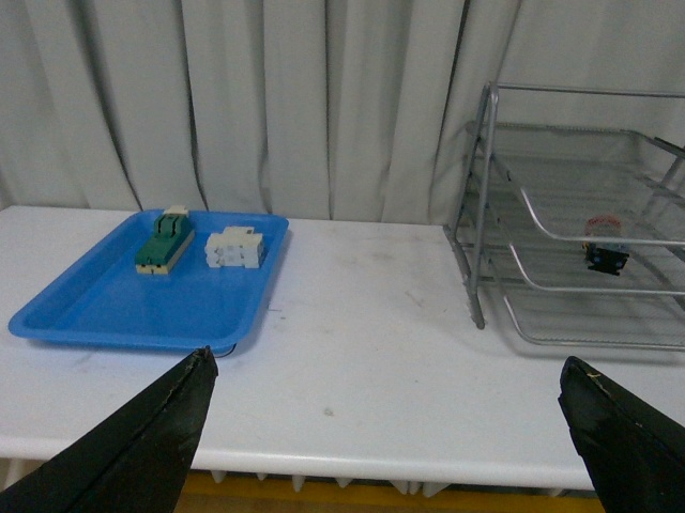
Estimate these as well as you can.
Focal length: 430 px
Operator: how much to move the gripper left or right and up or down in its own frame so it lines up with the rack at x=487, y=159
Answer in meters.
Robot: right 0.160m, down 0.074m
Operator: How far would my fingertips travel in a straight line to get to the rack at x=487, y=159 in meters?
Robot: about 0.445m
